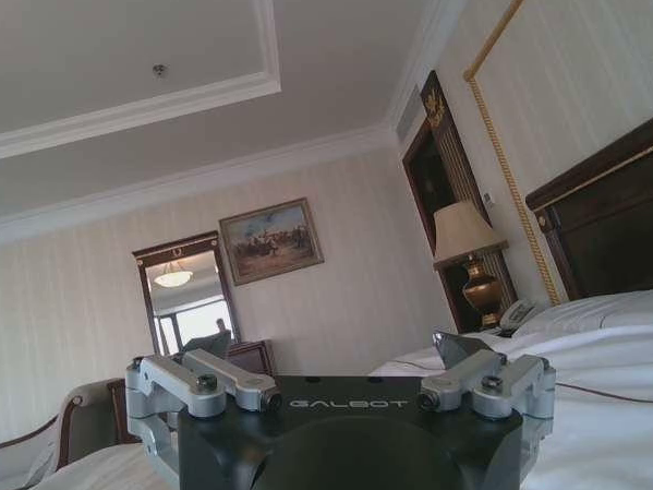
Question: Please tell me the depth of the spot at pixel column 391, row 319 as seen from the camera. Roughly is fine.
Answer: Around 11 ft.

Question: Please tell me the depth of the spot at pixel column 14, row 182 as seen from the camera. Roughly is fine.
Answer: Around 10 ft.

Question: Please tell me the depth of the spot at pixel column 214, row 9 as seen from the camera. Roughly is fine.
Answer: Around 7 ft.

